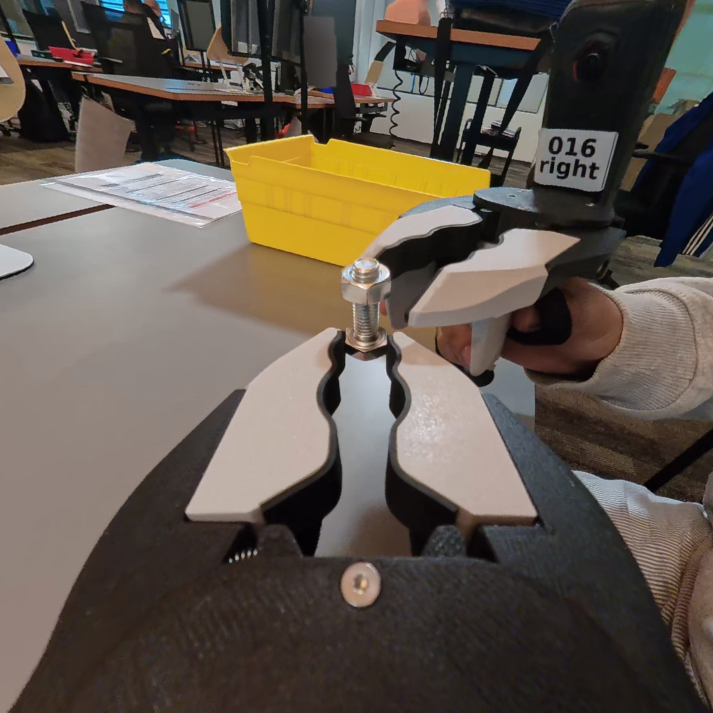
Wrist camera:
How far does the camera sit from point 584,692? 39 millimeters
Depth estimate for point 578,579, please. 53 millimeters
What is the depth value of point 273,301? 339 millimeters
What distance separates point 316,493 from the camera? 71 millimeters
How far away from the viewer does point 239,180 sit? 375 millimeters
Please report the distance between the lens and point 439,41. 1242 millimeters
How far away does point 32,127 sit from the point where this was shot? 3506 millimeters
